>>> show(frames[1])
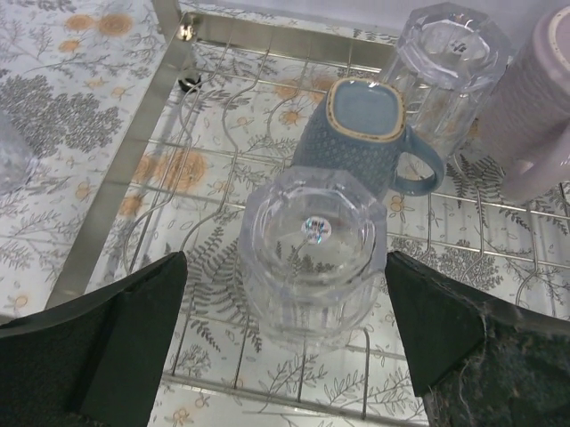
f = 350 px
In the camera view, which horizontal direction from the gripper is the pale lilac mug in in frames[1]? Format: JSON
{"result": "right"}

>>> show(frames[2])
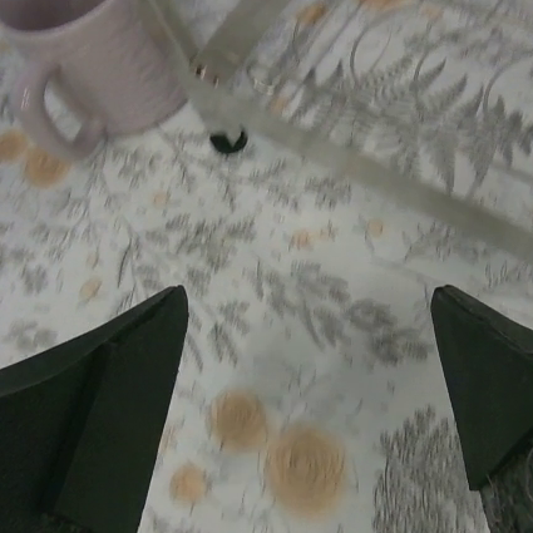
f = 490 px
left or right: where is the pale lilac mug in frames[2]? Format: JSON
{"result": "left"}

